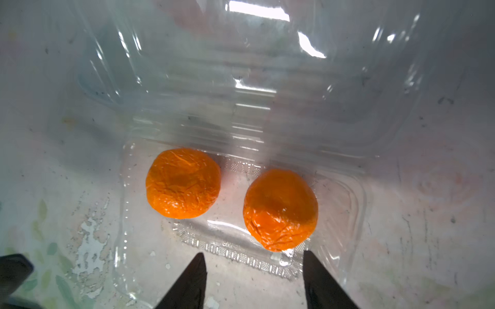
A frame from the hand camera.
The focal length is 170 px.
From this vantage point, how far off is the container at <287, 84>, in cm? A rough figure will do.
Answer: 15 cm.
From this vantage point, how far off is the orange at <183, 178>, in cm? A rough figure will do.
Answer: 14 cm.
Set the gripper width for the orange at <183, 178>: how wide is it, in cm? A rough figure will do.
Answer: 6 cm.
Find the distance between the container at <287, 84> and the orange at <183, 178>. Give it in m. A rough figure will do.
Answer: 0.12 m.
